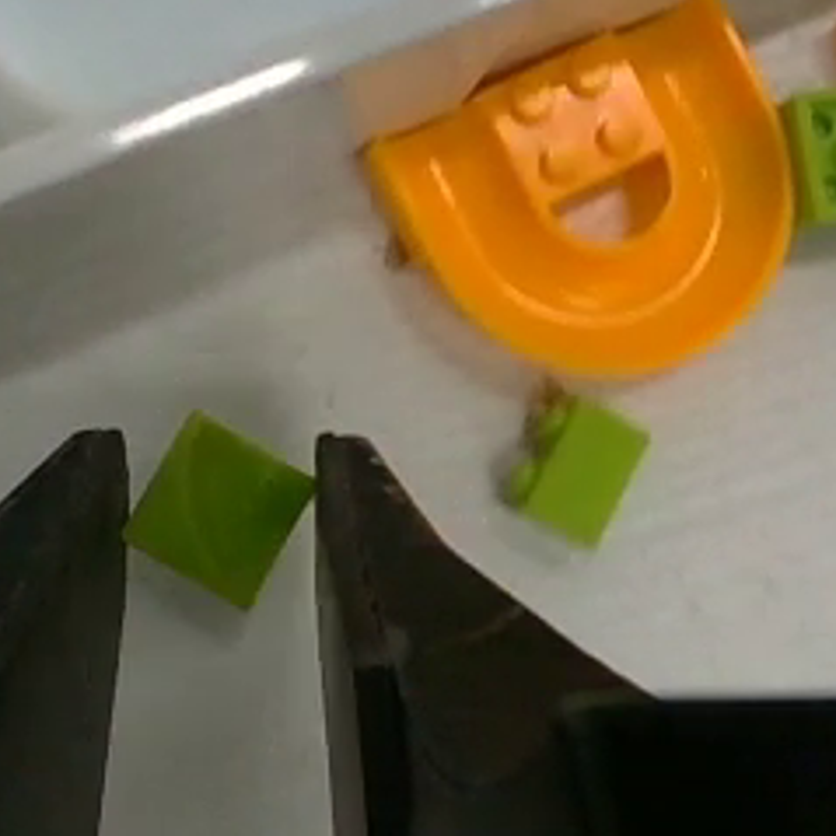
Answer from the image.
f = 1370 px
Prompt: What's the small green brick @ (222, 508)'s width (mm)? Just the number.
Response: 16

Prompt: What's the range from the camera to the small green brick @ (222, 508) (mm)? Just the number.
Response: 150

